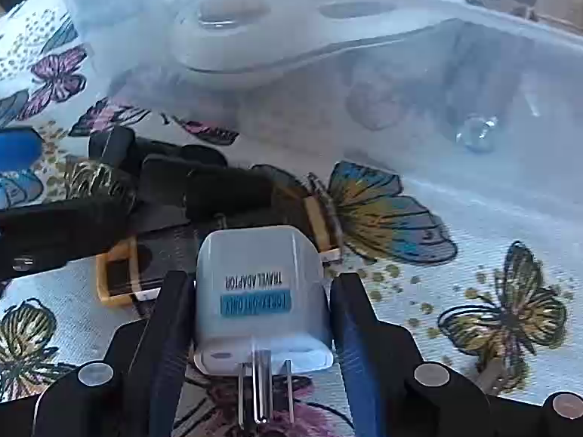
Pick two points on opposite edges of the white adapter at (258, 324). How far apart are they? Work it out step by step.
Real size ≈ 3.2 cm
Edge pixels: (196, 328), (328, 321)
Size in the image = √((328 − 196)² + (328 − 321)²) = 132 px
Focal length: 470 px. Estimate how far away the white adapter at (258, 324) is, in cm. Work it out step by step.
Depth = focal length × real size / size in the image = 470 × 3.2 / 132 = 11.4 cm
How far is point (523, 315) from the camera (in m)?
0.12
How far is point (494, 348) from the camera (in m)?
0.12
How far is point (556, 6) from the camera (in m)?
0.23
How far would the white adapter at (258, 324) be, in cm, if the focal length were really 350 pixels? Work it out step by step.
Depth = focal length × real size / size in the image = 350 × 3.2 / 132 = 8.5 cm
